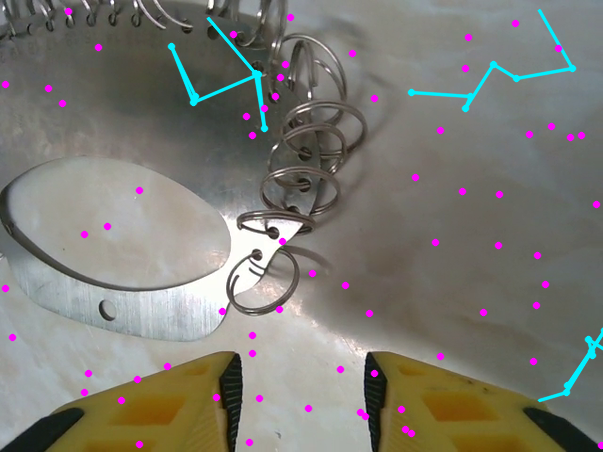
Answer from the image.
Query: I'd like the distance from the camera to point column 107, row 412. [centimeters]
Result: 6.4 cm
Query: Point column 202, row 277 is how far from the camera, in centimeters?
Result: 13.2 cm
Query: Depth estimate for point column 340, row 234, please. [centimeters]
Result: 11.2 cm
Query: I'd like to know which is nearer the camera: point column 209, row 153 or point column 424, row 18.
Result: Point column 424, row 18
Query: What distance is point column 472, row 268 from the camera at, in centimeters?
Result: 10.0 cm
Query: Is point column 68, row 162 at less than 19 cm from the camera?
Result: Yes
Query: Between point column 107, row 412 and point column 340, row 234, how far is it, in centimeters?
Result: 7.3 cm
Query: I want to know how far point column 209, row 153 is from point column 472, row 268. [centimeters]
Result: 8.8 cm
